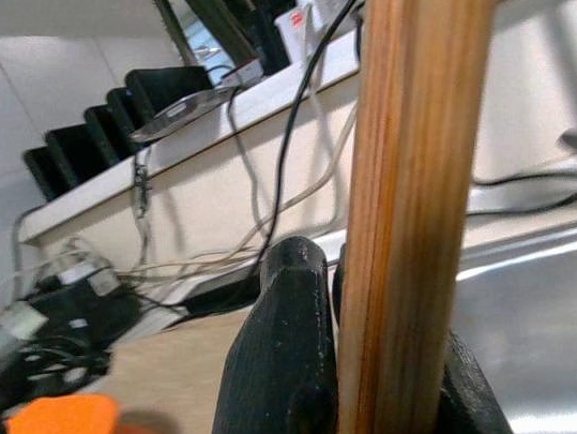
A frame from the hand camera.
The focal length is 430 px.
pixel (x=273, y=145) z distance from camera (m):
0.533
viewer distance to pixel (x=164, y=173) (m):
0.630
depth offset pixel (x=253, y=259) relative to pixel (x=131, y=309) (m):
-0.118
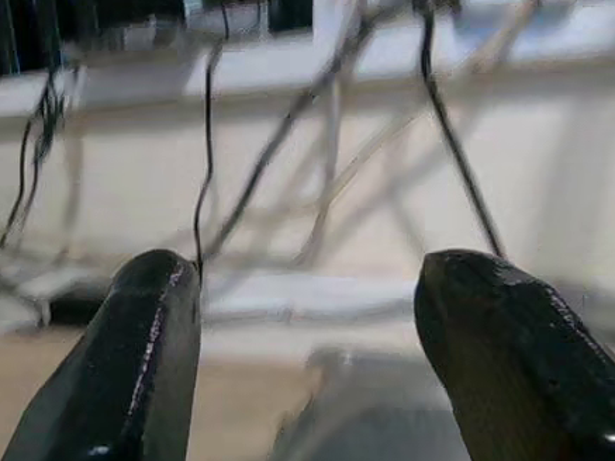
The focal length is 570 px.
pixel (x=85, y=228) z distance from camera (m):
0.578
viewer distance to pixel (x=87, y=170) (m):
0.562
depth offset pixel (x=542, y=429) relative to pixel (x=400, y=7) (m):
-0.350
